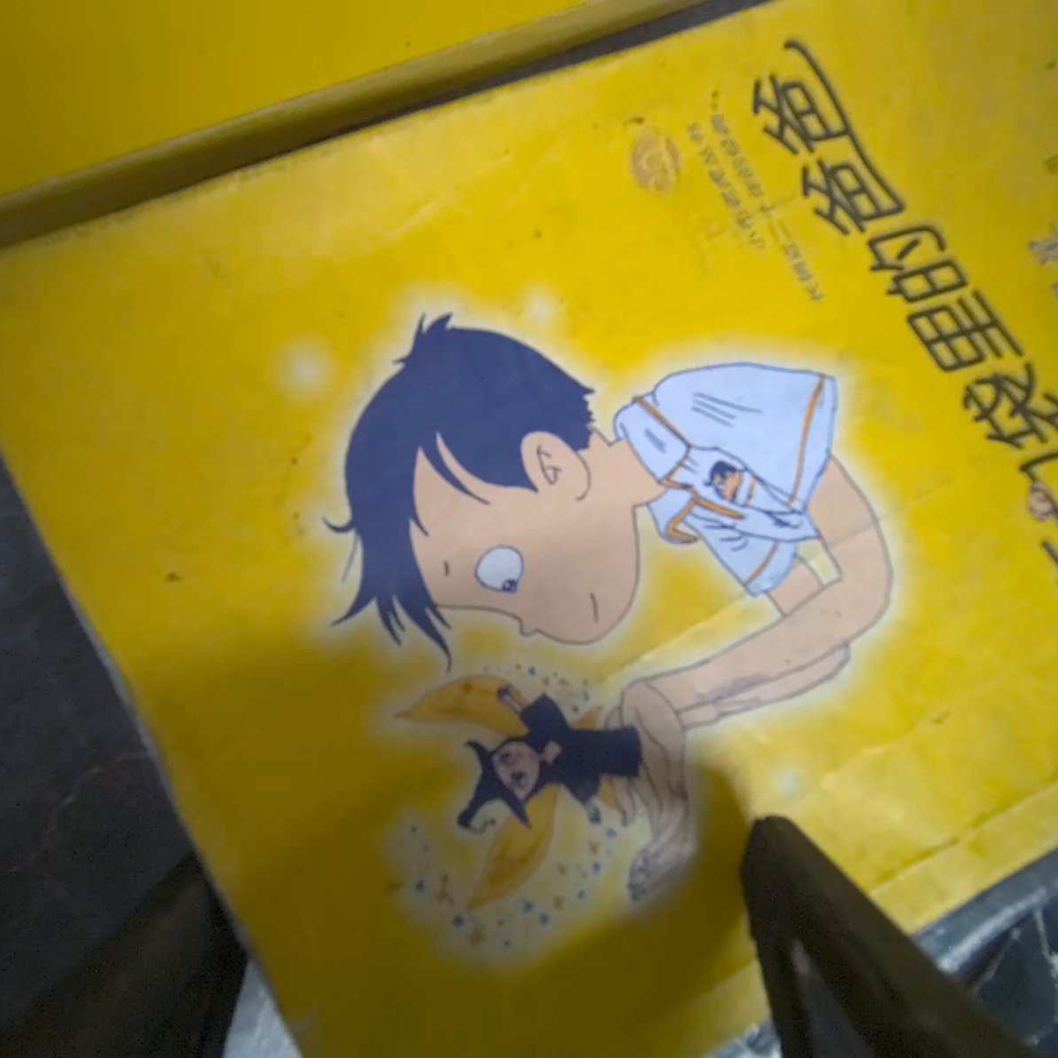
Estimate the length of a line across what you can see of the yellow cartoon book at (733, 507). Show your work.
Real size ~ 14.2 cm
Edges: (521, 82), (937, 917)
Size in the image = sqrt((937 - 521)**2 + (917 - 82)**2) = 933 px
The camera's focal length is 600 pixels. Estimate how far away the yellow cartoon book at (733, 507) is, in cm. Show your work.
Depth = focal length * real size / size in the image = 600 * 14.2 / 933 = 9.1 cm
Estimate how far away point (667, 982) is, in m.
0.084
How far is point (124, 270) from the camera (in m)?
0.091
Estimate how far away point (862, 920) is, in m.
0.070
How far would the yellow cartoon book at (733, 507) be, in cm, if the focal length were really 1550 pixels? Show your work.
Depth = focal length * real size / size in the image = 1550 * 14.2 / 933 = 23.6 cm
